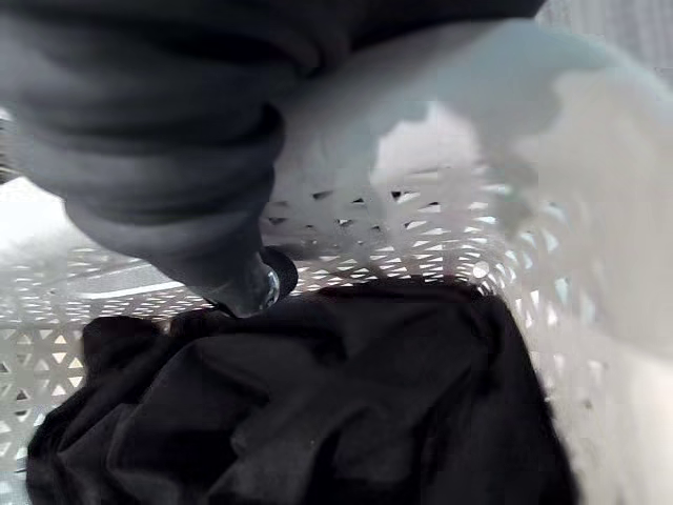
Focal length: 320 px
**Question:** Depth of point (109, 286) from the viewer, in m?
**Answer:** It's 0.135m away.

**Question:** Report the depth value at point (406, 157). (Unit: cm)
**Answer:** I'd estimate 6.6cm.

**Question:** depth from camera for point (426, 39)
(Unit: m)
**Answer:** 0.048m or so.

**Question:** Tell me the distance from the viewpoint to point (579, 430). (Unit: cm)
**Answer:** I'd say 8.6cm.

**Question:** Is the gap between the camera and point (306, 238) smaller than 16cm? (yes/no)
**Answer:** yes

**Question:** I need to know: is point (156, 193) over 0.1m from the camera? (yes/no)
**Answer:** no

